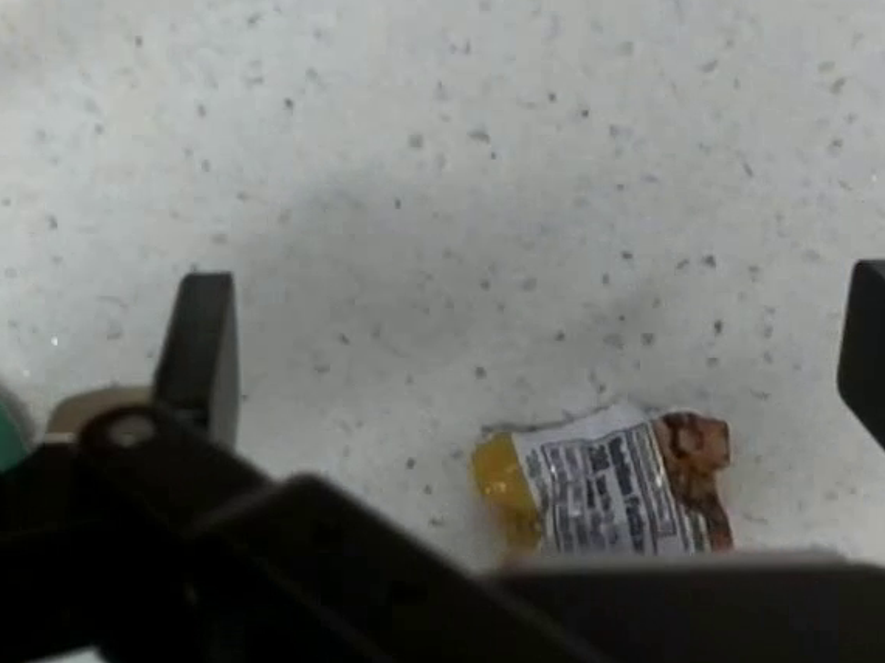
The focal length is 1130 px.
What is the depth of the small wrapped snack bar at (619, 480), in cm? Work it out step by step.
True size ≈ 4.7 cm
Edges: (473, 480), (716, 480)
Size in pixels = 716 - 473 = 243 px
Depth = focal length * true size / size in pixels = 1130 * 4.7 / 243 = 21.9 cm
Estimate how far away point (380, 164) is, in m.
0.22
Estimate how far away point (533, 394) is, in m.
0.23
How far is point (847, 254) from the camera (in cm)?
21.9
